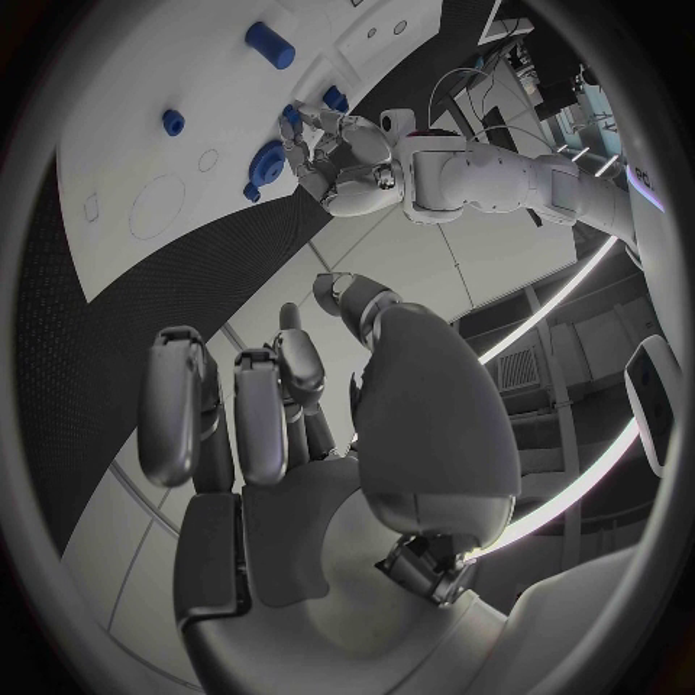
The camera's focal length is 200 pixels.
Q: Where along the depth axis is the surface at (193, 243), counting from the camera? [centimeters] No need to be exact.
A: Approximately 22 cm.
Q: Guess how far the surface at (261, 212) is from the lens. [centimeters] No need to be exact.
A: Approximately 35 cm.
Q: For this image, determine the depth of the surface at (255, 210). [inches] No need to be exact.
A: Approximately 13 in.
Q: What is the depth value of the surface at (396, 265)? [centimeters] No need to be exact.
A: Approximately 138 cm.
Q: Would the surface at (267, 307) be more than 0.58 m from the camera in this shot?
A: Yes.
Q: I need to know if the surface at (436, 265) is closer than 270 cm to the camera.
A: Yes.
